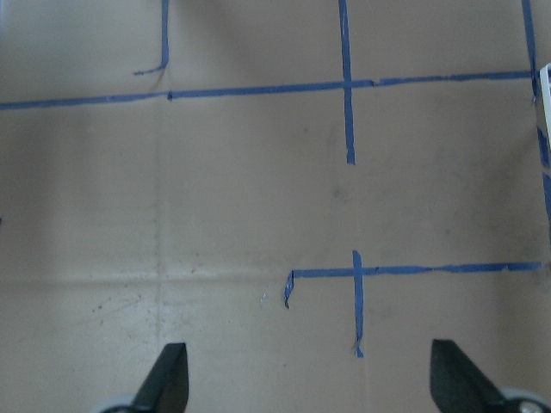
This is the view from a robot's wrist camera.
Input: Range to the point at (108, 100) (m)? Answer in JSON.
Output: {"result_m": 0.588}
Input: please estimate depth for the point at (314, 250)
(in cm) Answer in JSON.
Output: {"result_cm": 52.1}
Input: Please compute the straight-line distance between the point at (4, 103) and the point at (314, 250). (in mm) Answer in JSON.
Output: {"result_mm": 514}
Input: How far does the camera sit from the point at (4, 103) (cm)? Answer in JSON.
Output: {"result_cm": 60.2}
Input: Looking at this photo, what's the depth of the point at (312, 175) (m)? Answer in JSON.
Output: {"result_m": 0.540}
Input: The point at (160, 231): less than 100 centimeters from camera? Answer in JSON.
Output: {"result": true}
